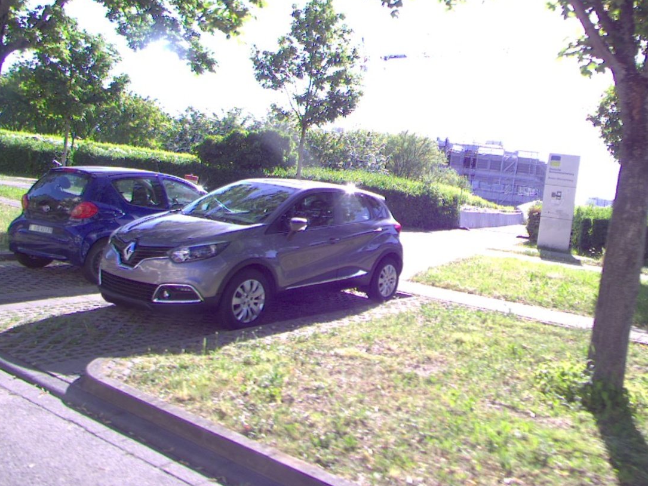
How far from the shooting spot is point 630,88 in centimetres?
460

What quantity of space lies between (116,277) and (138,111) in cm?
4952

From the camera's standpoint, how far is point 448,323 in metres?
6.90

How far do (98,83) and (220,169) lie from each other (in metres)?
5.74

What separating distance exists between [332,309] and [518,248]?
12.3m

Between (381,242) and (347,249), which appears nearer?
(347,249)

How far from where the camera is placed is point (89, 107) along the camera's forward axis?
903 inches

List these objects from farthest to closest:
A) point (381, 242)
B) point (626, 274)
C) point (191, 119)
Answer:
point (191, 119) → point (381, 242) → point (626, 274)

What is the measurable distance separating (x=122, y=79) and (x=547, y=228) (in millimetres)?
17626

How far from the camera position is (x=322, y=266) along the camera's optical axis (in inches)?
281

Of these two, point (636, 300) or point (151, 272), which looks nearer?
point (636, 300)

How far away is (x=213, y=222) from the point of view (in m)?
6.57

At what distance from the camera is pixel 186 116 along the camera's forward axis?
5017 centimetres

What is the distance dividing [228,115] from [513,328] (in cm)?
4279

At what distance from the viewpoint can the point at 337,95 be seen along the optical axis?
1869 centimetres

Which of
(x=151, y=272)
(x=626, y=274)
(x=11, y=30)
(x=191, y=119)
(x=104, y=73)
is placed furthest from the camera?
(x=191, y=119)

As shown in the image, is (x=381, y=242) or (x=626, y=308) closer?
(x=626, y=308)

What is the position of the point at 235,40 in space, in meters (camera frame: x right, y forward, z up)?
(-0.88, 6.14, 1.99)

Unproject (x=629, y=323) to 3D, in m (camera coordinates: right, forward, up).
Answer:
(2.53, 4.60, -0.65)

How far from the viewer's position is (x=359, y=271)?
7781mm

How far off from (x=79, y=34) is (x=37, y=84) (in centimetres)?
397

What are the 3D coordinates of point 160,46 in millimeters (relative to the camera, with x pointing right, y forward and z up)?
(-3617, 13949, 4296)

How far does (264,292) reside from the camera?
6522mm
